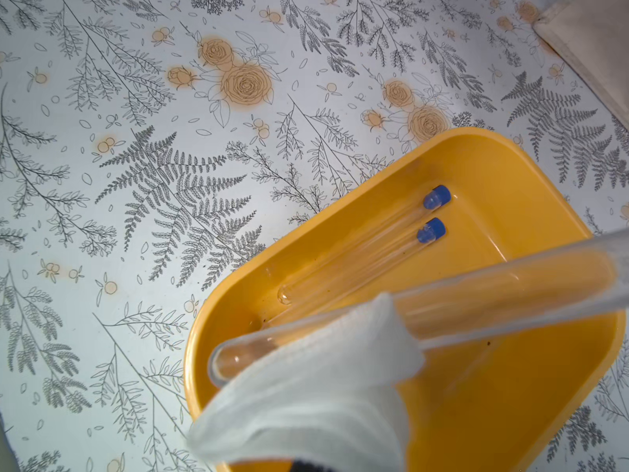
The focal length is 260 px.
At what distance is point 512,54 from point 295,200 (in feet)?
1.084

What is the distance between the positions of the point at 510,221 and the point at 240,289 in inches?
9.00

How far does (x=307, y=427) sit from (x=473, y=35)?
1.425ft

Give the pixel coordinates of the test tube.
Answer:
[484, 303]

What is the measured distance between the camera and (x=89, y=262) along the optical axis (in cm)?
24.5

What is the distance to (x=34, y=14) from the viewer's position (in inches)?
12.02

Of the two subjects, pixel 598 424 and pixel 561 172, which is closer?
pixel 598 424

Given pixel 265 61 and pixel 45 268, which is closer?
pixel 45 268

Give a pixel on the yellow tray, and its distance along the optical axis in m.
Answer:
[525, 183], 0.196 m

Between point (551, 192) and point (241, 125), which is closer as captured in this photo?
point (551, 192)

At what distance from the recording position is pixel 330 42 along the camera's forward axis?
31.2cm

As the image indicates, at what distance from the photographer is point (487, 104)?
0.977 feet

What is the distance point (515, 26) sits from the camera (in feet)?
1.089

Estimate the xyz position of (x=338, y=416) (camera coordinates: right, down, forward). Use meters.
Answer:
(0.007, 0.049, 0.076)

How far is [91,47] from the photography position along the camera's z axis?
0.297 m

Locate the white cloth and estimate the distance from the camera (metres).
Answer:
(320, 376), 0.080 metres

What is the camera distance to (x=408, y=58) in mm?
310

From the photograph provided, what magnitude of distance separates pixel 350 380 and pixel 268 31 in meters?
0.355

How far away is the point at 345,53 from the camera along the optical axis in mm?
309

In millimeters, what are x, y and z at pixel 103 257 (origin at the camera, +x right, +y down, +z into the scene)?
(-184, 17, 246)
